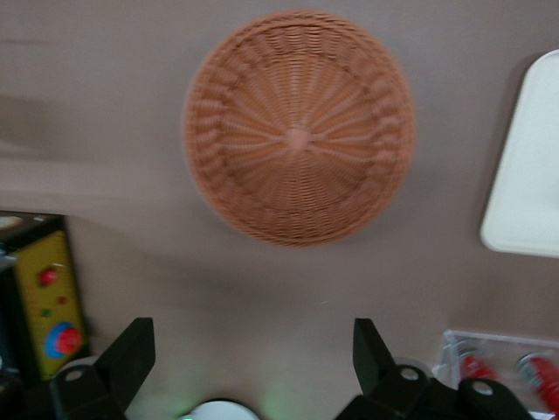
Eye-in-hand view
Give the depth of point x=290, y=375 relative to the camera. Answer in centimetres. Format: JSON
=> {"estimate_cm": 62.0}
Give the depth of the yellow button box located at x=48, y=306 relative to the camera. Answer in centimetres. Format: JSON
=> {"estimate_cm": 53.5}
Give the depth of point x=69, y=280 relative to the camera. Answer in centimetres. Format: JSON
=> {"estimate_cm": 58.0}
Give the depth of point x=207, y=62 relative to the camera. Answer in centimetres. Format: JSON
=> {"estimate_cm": 40.8}
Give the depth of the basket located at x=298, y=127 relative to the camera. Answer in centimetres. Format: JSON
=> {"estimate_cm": 46.5}
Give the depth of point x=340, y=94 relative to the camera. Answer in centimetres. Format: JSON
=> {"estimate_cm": 44.7}
